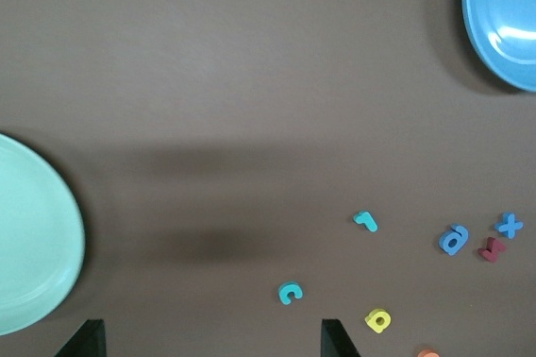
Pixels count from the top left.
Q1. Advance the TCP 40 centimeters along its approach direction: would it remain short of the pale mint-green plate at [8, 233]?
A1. No.

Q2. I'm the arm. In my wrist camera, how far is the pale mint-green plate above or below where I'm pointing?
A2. 0.4 centimeters up.

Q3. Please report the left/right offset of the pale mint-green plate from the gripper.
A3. 20.3 centimeters left.

